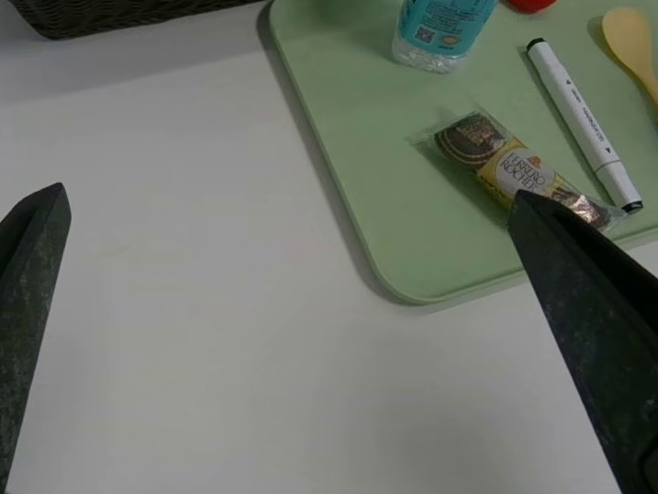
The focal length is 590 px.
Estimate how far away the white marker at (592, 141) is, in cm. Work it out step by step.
Actual size ≈ 15.0 cm
Edge pixels: (531, 41), (635, 211)
Size in the image = √((635 − 531)² + (211 − 41)²) = 199 px
Distance from the camera = focal length × actual size / size in the image = 590 × 15.0 / 199 = 44.5 cm
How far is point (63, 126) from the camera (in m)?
0.411
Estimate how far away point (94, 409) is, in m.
0.334
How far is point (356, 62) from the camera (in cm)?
45.1
